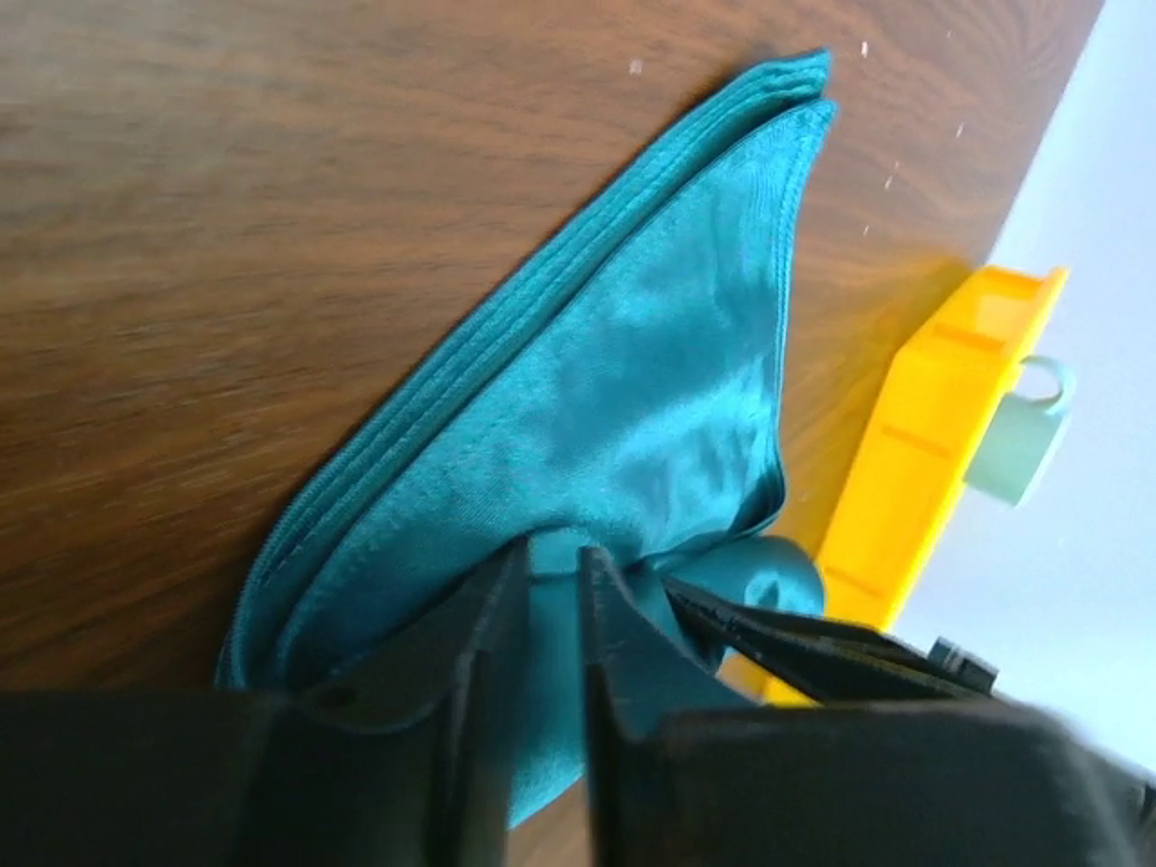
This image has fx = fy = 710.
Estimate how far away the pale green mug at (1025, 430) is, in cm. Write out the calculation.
Real size ≈ 11.1 cm
Edges: (993, 496), (1059, 363)
Size in pixels = √((1059 - 993)² + (496 - 363)²) = 148 px
Distance from the camera = focal length · real size / size in pixels = 710 · 11.1 / 148 = 53.2 cm
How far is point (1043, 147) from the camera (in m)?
0.624
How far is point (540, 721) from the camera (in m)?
0.149
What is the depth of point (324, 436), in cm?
9.7
